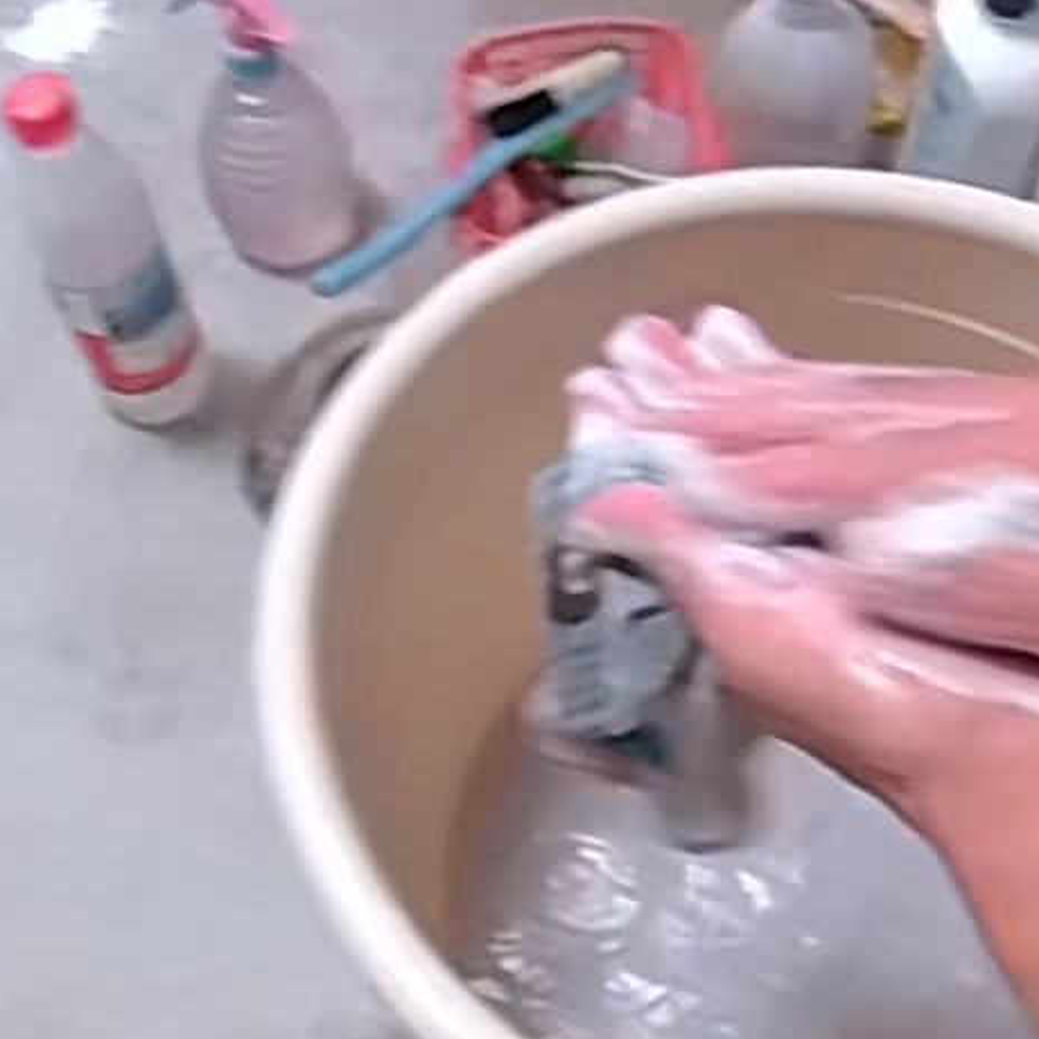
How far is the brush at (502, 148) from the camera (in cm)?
88.0
